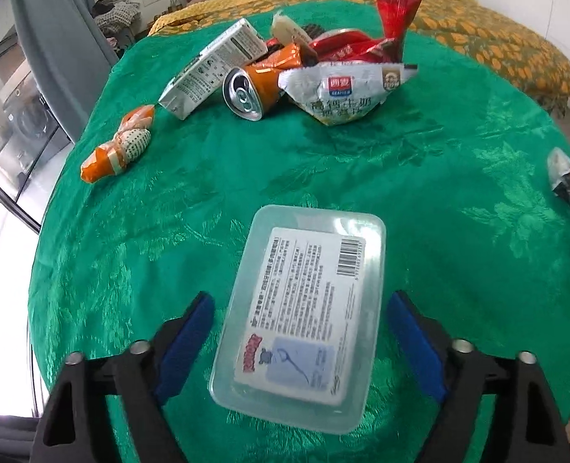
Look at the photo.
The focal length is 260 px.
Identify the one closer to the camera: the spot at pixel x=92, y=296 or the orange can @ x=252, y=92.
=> the spot at pixel x=92, y=296
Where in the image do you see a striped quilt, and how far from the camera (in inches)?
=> This photo doesn't show any striped quilt.
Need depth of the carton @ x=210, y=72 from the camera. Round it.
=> 8 inches
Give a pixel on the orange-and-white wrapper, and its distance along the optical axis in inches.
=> x=119, y=146, 8 inches
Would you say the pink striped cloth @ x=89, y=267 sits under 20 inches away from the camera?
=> No pink striped cloth in view, so I can't say.
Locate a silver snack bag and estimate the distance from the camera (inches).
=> x=343, y=92, 6 inches
